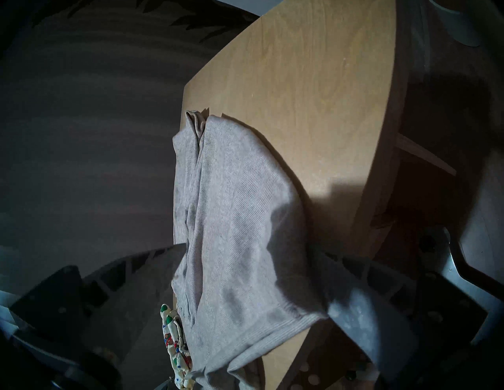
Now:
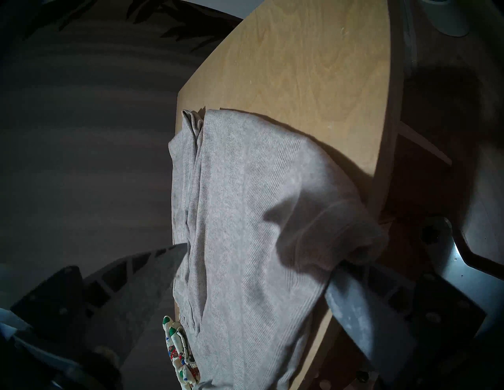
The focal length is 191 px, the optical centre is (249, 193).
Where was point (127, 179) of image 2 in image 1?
[132, 167]
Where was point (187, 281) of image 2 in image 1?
[184, 276]
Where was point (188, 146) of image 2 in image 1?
[191, 145]
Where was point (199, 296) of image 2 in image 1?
[195, 291]
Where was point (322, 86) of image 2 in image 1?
[318, 119]
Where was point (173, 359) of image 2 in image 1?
[169, 347]
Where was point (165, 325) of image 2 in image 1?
[162, 313]
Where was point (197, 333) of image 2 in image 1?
[192, 324]
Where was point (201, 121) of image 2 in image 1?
[204, 123]
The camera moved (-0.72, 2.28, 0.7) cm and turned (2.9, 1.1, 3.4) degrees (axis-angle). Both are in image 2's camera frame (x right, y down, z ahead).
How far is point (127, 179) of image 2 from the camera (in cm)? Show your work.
Match in image 1: (132, 167)
Lens distortion: too large to triangulate
Depth ≈ 95.4 cm
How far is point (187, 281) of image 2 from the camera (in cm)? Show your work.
Match in image 1: (184, 276)
Lens distortion: small
Corrected for the turn = (184, 276) rotated by (-2.9, -1.1, -3.4) degrees = (184, 292)
Parallax in y = 292 - 281 = 11 px
Pixels from centre = 292 - 193 = 99 px
Depth = (focal length × move down - pixels from centre × move ahead) / parallax = (191 × 2.28 - 99 × 0.7) / 11 = (435.48 - 69.3) / 11 = 366.18 / 11 = 33.3 cm
